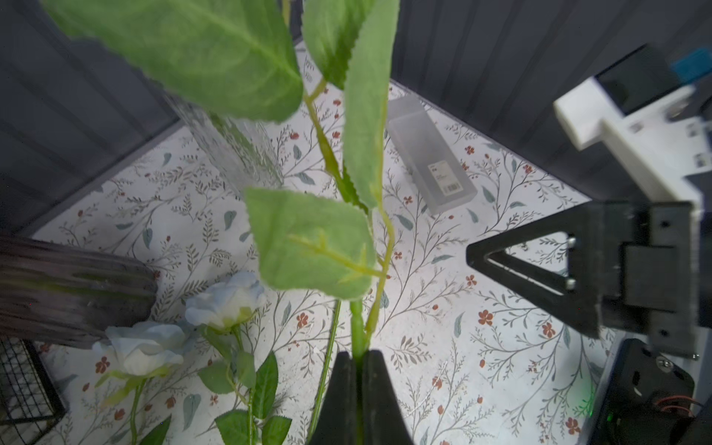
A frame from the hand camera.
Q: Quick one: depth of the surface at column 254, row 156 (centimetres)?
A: 33 cm.
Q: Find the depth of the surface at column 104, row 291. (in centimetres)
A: 27 cm.
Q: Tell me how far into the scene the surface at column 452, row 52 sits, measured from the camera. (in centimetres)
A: 43 cm.
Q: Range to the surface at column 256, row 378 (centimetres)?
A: 29 cm.
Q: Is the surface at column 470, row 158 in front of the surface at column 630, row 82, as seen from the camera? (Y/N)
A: N.
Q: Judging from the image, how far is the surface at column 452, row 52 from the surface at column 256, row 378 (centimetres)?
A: 54 cm.
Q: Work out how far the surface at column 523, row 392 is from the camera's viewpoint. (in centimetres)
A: 29 cm.
